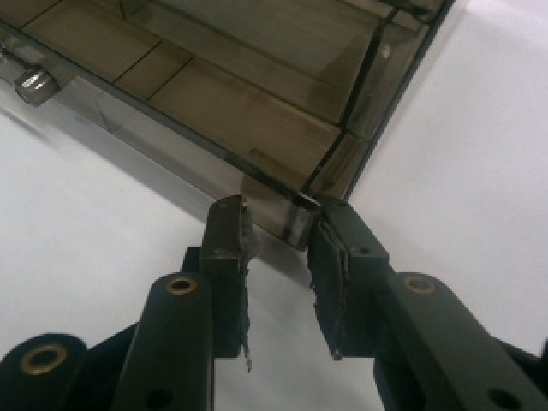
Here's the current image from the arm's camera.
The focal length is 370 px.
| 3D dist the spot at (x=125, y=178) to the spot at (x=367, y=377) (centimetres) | 9.8 |
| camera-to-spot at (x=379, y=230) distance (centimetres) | 12.4 |
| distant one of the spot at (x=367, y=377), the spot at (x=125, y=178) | spot at (x=125, y=178) |
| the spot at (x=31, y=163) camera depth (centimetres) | 12.6 |
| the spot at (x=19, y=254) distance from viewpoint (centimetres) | 11.1 |
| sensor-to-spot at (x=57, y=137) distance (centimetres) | 13.2 |
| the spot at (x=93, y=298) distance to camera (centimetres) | 10.7 |
